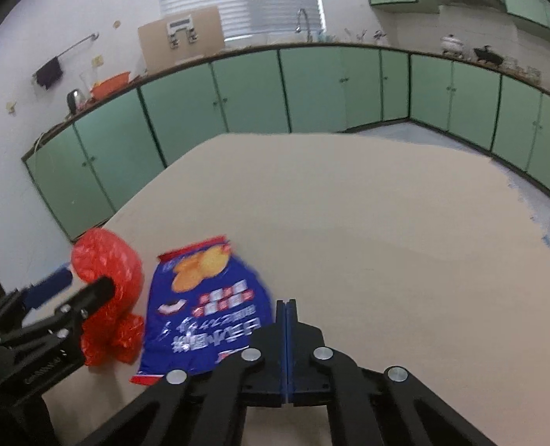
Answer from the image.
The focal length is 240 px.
range point column 137, row 250 to the beige table at column 362, row 214 (centimeters): 24
viewer distance to the beige table at column 362, row 214 (centimeters): 21
depth of point column 304, row 116 (centimeters): 160
further back: point column 136, row 332 or point column 281, row 359: point column 136, row 332
